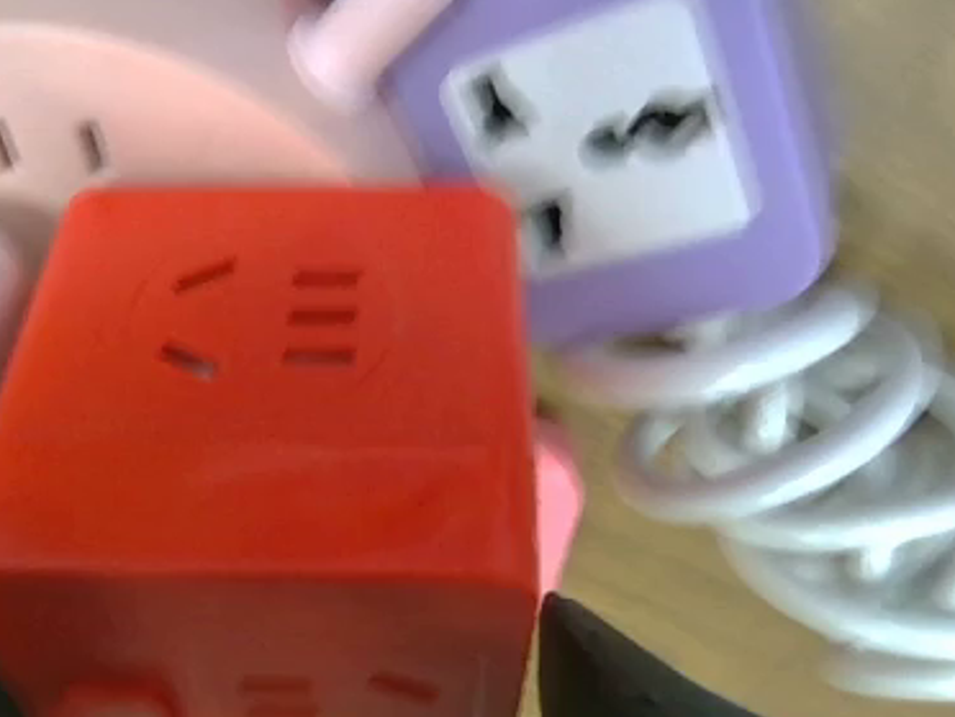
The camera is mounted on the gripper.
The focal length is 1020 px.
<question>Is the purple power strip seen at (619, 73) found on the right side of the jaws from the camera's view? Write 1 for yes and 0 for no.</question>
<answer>1</answer>
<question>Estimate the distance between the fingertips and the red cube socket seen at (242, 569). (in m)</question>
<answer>Roughly 0.059 metres.</answer>
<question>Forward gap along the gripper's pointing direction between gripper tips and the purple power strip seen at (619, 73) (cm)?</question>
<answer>Around 3.7 centimetres to go.</answer>
